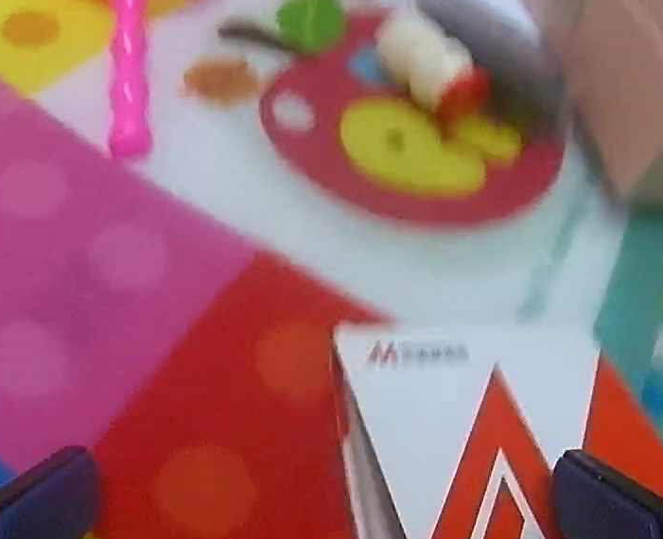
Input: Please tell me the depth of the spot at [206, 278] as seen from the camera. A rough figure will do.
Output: 20 cm, roughly.
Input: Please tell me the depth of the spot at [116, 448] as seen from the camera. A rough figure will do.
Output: 17 cm, roughly.
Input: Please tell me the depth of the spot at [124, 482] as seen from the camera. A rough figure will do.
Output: 16 cm, roughly.
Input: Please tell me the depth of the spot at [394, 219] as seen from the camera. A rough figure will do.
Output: 23 cm, roughly.
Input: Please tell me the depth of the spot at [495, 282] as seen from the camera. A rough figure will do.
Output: 22 cm, roughly.
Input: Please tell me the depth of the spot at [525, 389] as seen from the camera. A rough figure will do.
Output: 18 cm, roughly.
